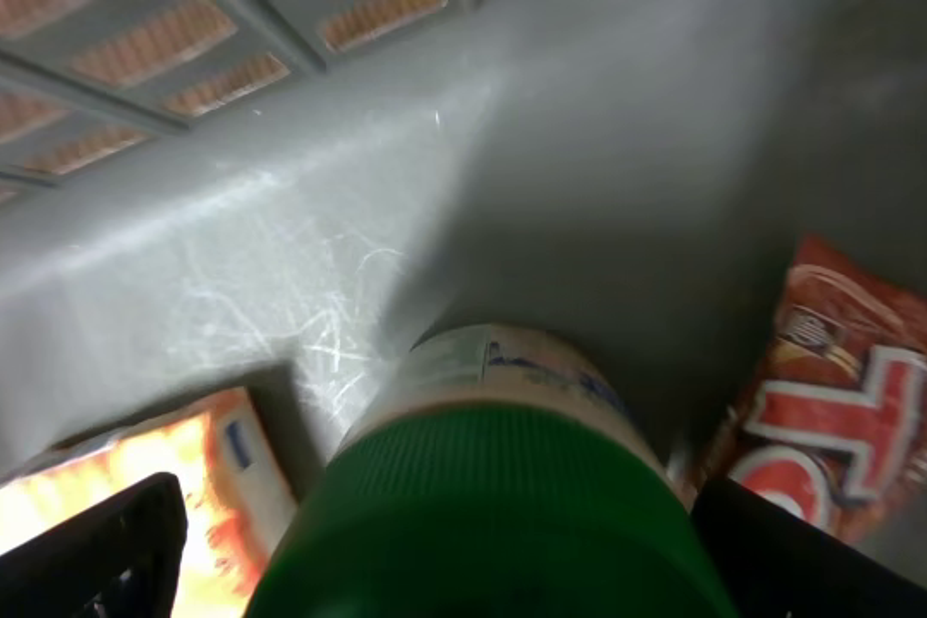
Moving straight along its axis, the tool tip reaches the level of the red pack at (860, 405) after 0.03 metres.
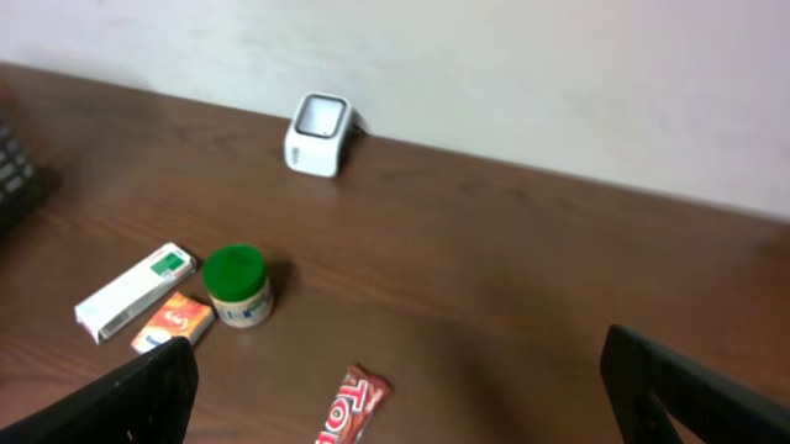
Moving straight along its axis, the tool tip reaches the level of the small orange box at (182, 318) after 0.29 metres.
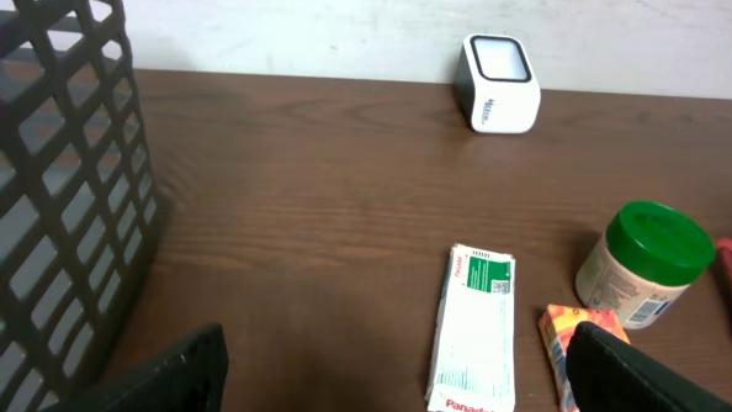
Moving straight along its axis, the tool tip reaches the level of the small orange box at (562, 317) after 0.15 metres.
